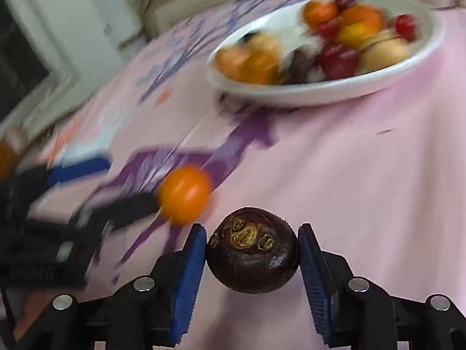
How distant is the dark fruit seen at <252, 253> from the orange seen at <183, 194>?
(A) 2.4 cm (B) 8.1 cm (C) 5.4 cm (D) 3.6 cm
(B) 8.1 cm
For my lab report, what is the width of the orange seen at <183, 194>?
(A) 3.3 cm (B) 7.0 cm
(A) 3.3 cm
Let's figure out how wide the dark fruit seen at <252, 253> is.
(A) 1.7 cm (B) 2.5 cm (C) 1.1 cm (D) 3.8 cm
(D) 3.8 cm
